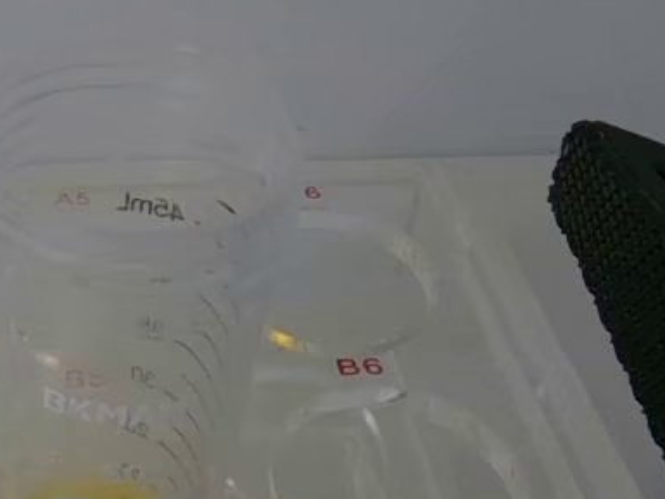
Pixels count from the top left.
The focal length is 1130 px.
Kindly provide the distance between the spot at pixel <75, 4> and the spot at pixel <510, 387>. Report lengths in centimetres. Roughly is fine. I'd say 13 cm.
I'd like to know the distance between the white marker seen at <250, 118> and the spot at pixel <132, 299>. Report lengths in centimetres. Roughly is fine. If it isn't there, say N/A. N/A
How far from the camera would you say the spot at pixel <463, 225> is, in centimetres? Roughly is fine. The spot at pixel <463, 225> sits about 29 cm away.
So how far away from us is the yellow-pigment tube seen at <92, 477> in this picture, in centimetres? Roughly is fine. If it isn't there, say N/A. The depth is 11 cm.
